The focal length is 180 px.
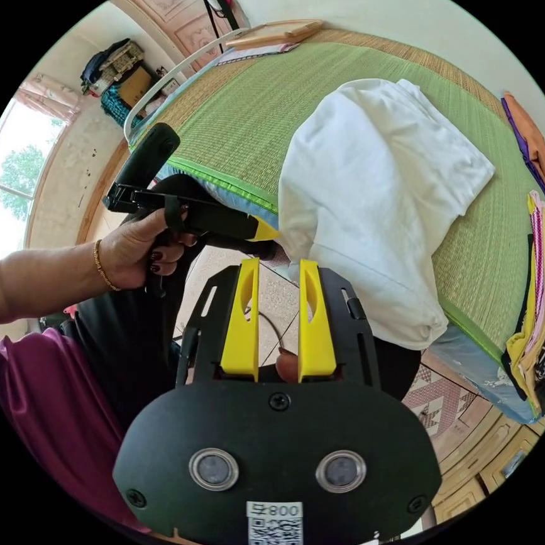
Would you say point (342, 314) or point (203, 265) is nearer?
point (342, 314)

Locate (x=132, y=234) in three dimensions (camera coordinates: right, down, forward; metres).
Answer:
(-0.128, -0.033, 0.130)

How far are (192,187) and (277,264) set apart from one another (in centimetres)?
51.4

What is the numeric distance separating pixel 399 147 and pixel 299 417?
0.34 meters

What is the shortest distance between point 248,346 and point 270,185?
0.23 metres

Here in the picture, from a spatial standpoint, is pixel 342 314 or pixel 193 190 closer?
pixel 342 314

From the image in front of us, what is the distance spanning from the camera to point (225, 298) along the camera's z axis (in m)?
0.09

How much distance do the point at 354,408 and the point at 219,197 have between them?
333 mm

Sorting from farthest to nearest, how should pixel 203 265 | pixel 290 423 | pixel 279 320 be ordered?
pixel 203 265 > pixel 279 320 > pixel 290 423

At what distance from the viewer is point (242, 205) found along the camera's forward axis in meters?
0.27

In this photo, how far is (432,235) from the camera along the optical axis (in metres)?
0.16

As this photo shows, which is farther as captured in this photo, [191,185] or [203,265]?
[203,265]

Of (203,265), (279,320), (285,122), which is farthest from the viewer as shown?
(203,265)

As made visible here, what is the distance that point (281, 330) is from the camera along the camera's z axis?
0.75 meters

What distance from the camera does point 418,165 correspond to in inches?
7.06

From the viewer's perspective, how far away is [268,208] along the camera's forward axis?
23.6 centimetres

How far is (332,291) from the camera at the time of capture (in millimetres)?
91

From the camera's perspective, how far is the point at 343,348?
65 millimetres

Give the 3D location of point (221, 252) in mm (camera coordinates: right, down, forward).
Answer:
(-258, -100, 874)

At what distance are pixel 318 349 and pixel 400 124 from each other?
0.38 meters

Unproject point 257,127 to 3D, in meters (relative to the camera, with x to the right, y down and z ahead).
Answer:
(-0.032, -0.271, 0.268)

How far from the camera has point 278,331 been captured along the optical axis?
0.75 m

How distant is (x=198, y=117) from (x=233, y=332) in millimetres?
529
